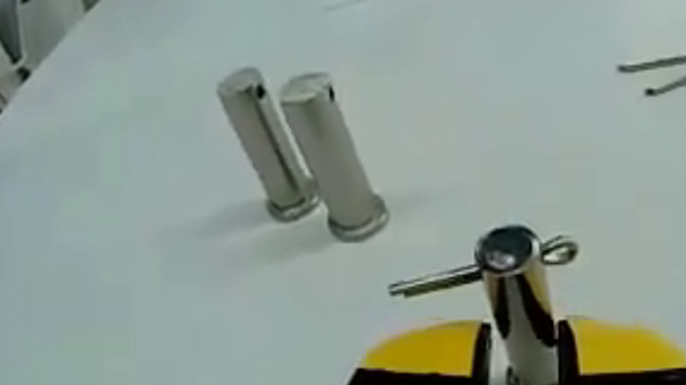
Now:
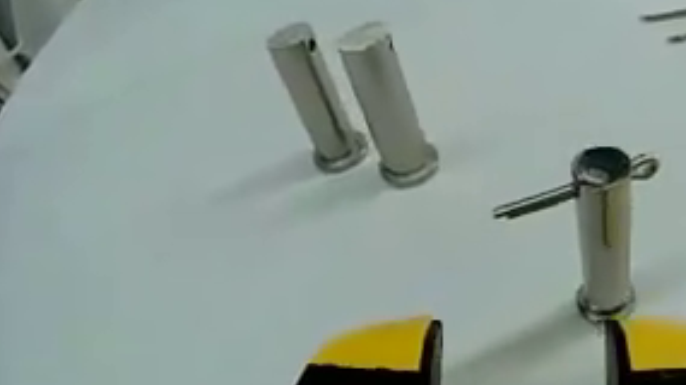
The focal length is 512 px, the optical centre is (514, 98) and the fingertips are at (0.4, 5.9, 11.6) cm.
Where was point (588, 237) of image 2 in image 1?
[497, 319]
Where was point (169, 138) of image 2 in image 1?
[139, 172]
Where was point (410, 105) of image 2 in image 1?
[354, 158]
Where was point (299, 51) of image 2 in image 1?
[247, 98]
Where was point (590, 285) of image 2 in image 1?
[517, 365]
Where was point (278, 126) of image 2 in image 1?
[235, 169]
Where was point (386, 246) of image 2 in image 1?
[327, 300]
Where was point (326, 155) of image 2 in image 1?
[277, 203]
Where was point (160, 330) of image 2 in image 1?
[117, 361]
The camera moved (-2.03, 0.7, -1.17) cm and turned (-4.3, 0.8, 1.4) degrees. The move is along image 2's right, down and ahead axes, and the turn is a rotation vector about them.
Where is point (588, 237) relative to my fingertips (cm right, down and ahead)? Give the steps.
Same point in image 1: (497, 319)
Lens distortion: significant, but it mostly cancels in the depth
With the camera's turn undone = (497, 319) rotated by (4.3, -0.8, -1.4) degrees = (495, 275)
Shift in x = 495 - 588 = -93 px
Pixels from centre = 495 - 514 = -19 px
Depth = (focal length · move right - pixels from centre · move ahead) / shift = (512 · (-2.03) - (-19) · (-1.17)) / (-93) = (-1039.36 - 22.23) / (-93) = -1061.59 / (-93) = 11.4 cm
Right of the camera = (x - centre x) · depth / focal length = (588 - 514) · 11.4 / 512 = 1.6 cm
Down from the camera = (y - centre y) · depth / focal length = (237 - 98) · 11.4 / 512 = 3.1 cm
From the fingertips = (right, down, depth) - fingertips = (1.6, 3.1, 11.4) - (0.4, 5.9, 11.6) = (1.2, -2.8, -0.2) cm
Between the fingers? no
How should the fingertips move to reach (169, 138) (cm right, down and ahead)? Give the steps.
Same point in image 1: (139, 172)
Lens distortion: too large to triangulate
Depth ≈ 25.5 cm
Right of the camera ≈ -20.7 cm
Down from the camera ≈ 2.4 cm
From the fingertips = (right, down, depth) - fingertips = (-20.7, 2.4, 25.5) - (0.4, 5.9, 11.6) = (-21.1, -3.5, 13.9) cm
Between the fingers? no
